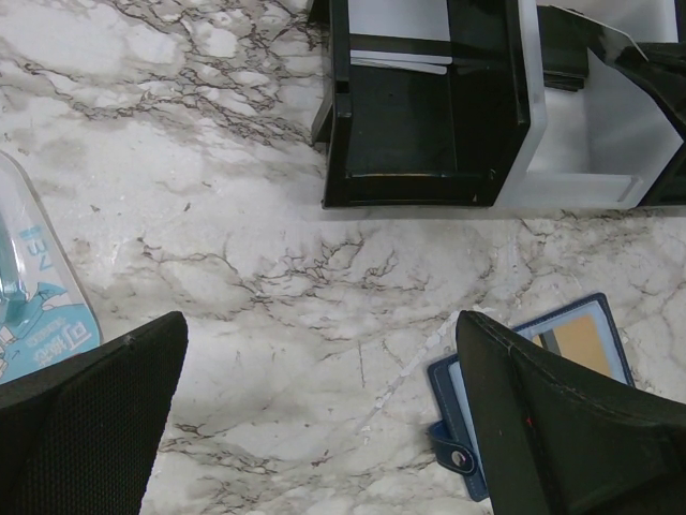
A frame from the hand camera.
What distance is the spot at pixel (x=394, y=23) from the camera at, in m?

About 0.344m.

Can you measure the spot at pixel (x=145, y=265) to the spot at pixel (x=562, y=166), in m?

Around 0.320m, point to point.

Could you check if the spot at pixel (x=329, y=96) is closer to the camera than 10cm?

no

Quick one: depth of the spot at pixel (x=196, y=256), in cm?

It's roughly 30.2cm from the lens.

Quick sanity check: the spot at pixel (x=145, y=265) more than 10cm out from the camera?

yes

